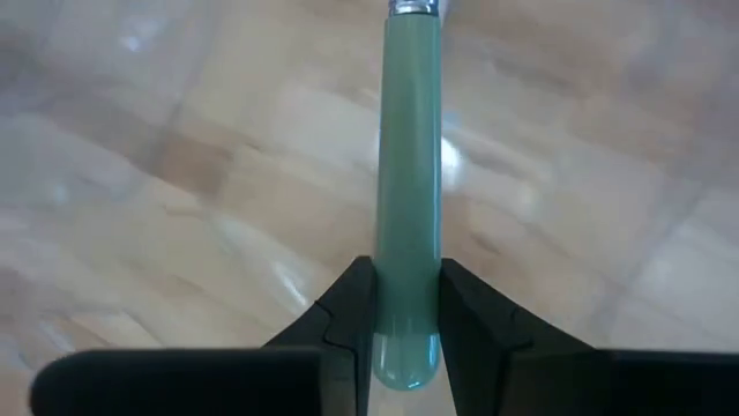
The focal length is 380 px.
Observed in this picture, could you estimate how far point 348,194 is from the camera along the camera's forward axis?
0.19 m

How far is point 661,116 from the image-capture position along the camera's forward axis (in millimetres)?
165

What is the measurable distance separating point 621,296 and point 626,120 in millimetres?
80

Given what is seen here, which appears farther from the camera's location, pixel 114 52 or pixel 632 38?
pixel 114 52

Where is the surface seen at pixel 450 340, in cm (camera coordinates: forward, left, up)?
(8.3, -1.8, -2.9)

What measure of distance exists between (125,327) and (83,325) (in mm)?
28

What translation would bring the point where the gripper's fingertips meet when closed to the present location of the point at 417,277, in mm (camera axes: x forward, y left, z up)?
(-17, -1, 2)

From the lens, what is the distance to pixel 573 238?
0.17 metres

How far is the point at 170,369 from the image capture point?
34 millimetres

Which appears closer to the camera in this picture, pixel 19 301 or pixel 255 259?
pixel 255 259

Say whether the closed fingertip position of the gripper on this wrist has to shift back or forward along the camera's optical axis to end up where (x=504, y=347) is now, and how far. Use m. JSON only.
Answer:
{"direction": "back", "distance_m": 0.050}

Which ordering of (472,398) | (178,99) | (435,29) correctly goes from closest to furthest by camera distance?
(472,398)
(435,29)
(178,99)

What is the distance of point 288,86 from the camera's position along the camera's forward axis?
7.71 inches

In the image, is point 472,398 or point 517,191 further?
point 517,191

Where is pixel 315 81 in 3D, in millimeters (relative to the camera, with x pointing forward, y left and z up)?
(193, 28, 66)

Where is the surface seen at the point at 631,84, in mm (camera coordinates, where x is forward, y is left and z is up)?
(167, -118, 56)

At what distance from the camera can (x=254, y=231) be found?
0.20 m

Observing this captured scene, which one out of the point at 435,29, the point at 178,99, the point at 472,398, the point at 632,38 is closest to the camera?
the point at 472,398

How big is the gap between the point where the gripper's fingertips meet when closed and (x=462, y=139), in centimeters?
9.5

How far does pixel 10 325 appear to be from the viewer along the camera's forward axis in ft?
0.74

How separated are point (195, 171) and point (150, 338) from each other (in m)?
0.10

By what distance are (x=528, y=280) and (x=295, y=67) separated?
0.517ft

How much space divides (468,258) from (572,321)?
2.16 inches

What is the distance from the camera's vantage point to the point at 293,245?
7.67 inches

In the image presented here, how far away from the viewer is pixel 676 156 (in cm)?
16.4

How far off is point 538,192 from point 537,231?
0.02m

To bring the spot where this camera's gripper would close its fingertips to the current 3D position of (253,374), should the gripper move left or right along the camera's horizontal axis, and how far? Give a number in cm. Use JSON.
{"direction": "left", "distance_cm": 2.1}
